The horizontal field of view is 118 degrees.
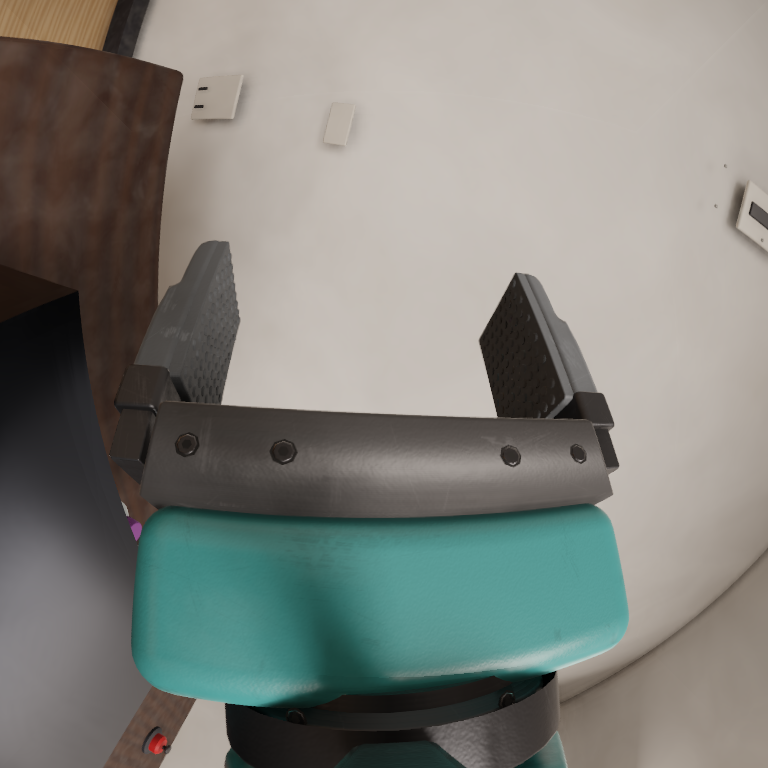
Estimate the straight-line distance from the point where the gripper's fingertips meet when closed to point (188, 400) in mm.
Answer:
72

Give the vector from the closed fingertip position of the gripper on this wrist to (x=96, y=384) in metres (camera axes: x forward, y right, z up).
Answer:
(0.227, -0.338, -0.032)

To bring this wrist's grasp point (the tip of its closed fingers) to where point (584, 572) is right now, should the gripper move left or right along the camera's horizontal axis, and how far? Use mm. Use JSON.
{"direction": "right", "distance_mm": 42}

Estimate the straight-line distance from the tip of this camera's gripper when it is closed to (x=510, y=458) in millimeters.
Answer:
80

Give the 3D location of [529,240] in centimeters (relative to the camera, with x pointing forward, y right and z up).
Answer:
(65.9, 28.6, 28.2)

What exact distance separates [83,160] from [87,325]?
17.8 centimetres

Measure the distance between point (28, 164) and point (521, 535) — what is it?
0.405m

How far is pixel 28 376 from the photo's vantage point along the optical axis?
0.068 m

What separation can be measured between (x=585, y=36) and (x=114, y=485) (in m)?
0.939

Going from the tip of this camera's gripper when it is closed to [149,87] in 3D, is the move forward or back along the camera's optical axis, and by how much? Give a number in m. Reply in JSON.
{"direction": "forward", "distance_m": 0.126}

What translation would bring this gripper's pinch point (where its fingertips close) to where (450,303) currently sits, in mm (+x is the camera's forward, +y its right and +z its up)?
(625, 142, 135)

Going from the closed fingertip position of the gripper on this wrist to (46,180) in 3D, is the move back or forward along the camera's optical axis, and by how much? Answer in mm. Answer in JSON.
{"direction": "forward", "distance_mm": 71}

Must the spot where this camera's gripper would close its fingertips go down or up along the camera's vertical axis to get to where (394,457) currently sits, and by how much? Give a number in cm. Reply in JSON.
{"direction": "down", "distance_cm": 4.5}

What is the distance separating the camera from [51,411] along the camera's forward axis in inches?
3.11

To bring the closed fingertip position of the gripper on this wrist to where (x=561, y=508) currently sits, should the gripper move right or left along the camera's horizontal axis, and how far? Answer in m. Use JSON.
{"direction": "right", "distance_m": 0.041}

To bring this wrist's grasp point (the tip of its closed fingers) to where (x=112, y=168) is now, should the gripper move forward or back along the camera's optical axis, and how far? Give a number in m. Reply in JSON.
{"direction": "forward", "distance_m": 0.140}

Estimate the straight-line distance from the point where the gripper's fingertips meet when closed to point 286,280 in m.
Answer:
0.746

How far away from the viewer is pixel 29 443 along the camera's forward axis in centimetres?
7.2

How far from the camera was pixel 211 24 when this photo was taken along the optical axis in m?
0.543

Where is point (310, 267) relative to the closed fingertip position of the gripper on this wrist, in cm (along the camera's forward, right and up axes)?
(65.8, -15.7, 22.5)
